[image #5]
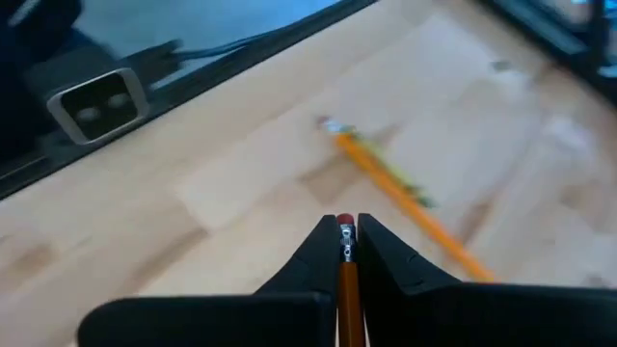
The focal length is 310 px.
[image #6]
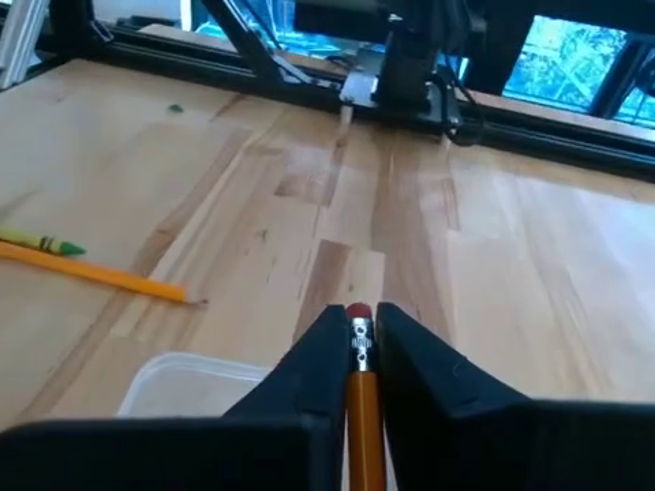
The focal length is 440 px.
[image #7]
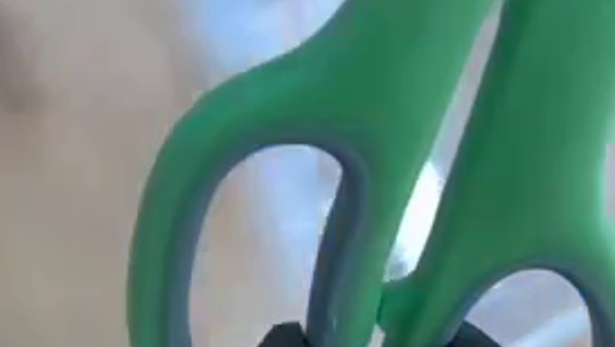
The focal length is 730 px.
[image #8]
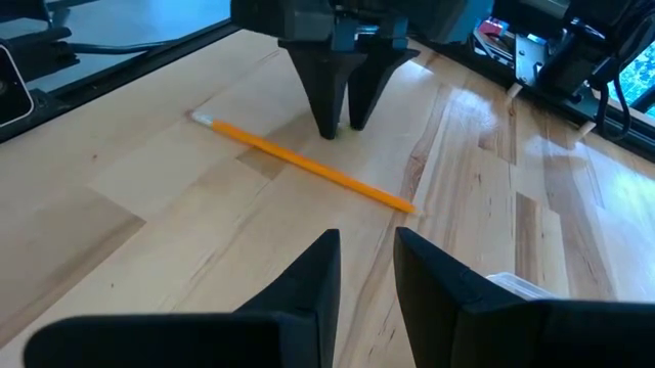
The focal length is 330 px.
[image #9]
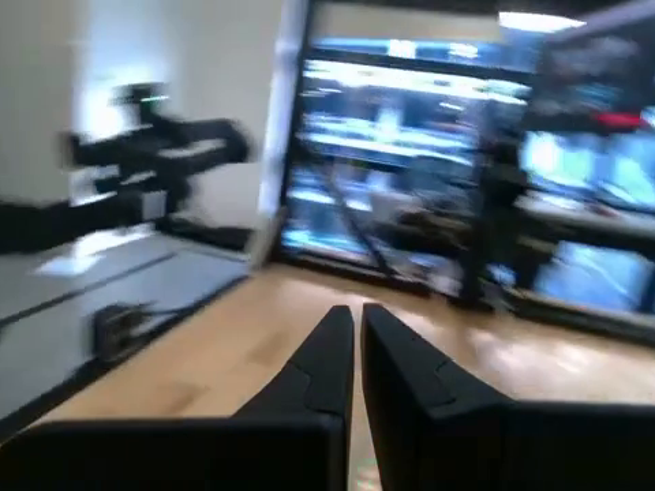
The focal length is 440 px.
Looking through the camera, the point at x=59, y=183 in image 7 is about 8.8 inches away.
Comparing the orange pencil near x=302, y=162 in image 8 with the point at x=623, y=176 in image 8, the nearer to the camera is the orange pencil near x=302, y=162 in image 8.
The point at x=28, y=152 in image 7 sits 8.7 inches from the camera.
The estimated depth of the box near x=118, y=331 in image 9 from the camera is 16.7 inches.
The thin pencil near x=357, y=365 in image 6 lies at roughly 3.5 inches from the camera.
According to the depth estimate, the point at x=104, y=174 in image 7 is 8.8 inches from the camera.
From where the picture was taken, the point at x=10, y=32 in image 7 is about 8.6 inches away.
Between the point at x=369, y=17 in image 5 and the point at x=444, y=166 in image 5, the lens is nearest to the point at x=444, y=166 in image 5.
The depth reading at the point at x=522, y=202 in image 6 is 15.1 inches.
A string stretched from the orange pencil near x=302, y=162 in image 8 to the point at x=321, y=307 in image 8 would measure 7.2 inches.
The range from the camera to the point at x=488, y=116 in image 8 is 15.2 inches.
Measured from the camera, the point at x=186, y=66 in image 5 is 9.3 inches away.
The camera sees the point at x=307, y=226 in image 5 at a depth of 8.2 inches.
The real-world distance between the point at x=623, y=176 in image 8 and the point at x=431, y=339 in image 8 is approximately 17.9 inches.
